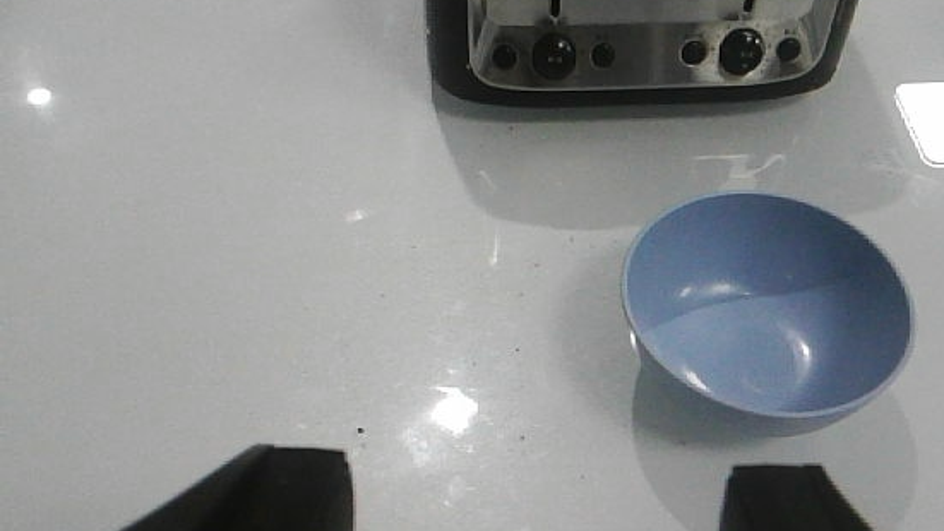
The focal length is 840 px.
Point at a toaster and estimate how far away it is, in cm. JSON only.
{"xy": [531, 24], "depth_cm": 50.1}
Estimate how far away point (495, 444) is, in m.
0.40
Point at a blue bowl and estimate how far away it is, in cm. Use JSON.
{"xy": [759, 298], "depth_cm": 45.2}
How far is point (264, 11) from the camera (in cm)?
61.4
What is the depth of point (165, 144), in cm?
52.6
